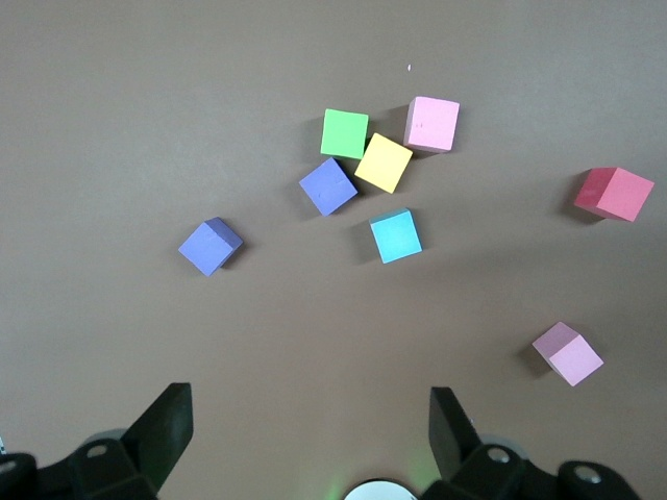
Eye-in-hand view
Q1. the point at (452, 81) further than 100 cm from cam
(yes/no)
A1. no

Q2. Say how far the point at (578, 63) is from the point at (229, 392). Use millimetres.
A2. approx. 759 mm

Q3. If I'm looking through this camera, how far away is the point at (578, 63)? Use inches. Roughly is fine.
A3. approx. 23 in

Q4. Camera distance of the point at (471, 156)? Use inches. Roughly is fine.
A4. approx. 24 in

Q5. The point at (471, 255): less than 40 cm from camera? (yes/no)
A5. no

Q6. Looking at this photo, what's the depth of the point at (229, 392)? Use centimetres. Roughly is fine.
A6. approx. 70 cm

